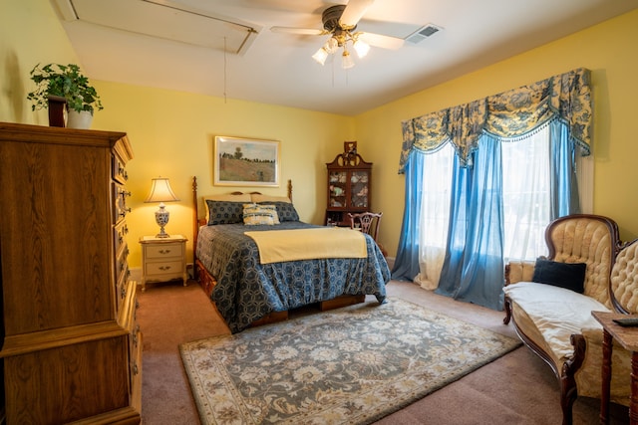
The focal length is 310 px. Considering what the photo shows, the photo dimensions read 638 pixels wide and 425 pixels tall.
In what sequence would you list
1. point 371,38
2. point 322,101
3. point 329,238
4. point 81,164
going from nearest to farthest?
point 81,164
point 371,38
point 329,238
point 322,101

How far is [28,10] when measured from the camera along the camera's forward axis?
186cm

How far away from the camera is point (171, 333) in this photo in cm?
255

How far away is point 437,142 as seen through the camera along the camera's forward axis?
154 inches

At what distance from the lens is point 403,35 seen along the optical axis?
2.72 meters

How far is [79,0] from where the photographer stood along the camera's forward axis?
2.21m

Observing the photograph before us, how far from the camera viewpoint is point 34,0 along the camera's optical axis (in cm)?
195

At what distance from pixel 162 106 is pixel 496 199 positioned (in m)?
4.24

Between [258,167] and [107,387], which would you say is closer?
[107,387]

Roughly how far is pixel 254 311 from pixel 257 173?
2.66 meters

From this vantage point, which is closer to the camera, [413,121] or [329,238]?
[329,238]

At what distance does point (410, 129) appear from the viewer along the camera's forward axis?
4254mm

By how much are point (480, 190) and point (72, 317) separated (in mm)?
3618

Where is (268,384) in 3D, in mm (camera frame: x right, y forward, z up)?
(-303, 1854, -1039)

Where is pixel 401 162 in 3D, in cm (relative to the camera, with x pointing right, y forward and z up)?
(118, 443, 72)

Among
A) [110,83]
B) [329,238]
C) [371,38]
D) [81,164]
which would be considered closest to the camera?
[81,164]

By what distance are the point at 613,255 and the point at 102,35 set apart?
14.8 ft

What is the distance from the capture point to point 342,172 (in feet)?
16.5

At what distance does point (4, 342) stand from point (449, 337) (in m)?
2.65

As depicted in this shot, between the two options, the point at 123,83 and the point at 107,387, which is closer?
the point at 107,387

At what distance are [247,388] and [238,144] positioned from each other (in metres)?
3.51

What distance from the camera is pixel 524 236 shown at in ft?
10.2

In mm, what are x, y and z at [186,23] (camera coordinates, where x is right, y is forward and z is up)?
(-1082, 2521, 1551)
